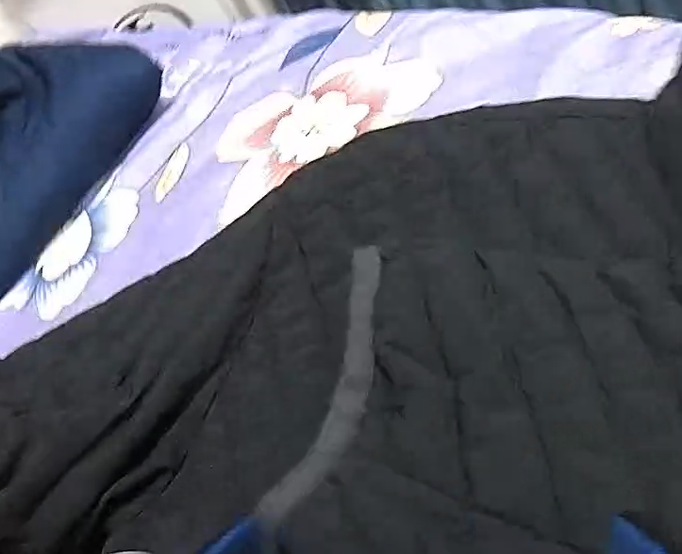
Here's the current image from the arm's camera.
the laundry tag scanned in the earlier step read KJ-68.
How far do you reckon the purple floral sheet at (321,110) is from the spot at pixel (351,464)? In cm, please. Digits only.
28.6
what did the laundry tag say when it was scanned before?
the laundry tag read KJ-68.
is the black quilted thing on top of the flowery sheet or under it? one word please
on
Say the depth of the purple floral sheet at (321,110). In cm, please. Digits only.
46.2
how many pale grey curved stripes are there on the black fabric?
just one
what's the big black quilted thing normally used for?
it's normally worn to keep someone warm.
